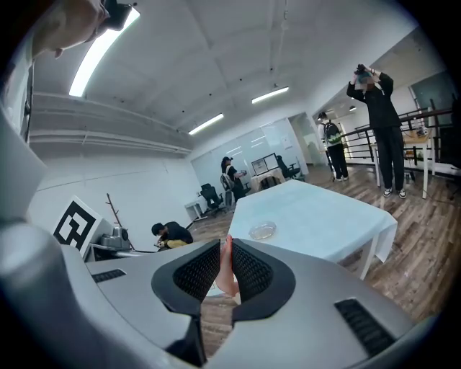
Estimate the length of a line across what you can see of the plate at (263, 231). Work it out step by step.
True size ≈ 15.3 cm
Edge pixels: (249, 235), (276, 226)
Size in the image = √((276 - 249)² + (235 - 226)²) = 28 px
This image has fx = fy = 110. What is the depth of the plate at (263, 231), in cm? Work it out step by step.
Depth = focal length × true size / size in the image = 110 × 15.3 / 28 = 60.1 cm
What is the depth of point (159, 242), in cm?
163.8
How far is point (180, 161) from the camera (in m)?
3.930
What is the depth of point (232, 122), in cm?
386.8
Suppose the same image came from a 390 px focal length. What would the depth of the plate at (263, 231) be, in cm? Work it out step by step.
Depth = focal length × true size / size in the image = 390 × 15.3 / 28 = 213.1 cm
